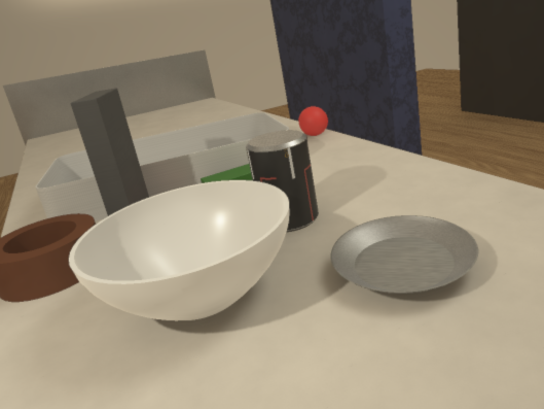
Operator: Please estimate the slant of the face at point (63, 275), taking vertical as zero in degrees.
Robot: 0
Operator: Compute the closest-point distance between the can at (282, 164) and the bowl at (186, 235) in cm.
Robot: 2.4
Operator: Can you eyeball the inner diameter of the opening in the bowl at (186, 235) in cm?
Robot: 19.0
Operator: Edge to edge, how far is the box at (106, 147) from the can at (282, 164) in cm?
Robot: 16.7
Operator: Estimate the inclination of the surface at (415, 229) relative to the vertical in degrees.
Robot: 57
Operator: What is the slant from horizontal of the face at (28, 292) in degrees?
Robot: 90
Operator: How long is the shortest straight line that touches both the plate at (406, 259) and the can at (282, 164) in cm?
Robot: 7.4
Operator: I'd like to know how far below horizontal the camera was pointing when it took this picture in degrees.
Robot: 23
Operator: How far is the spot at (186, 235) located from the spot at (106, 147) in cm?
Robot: 16.0
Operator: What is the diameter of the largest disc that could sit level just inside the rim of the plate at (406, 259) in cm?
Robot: 13.6
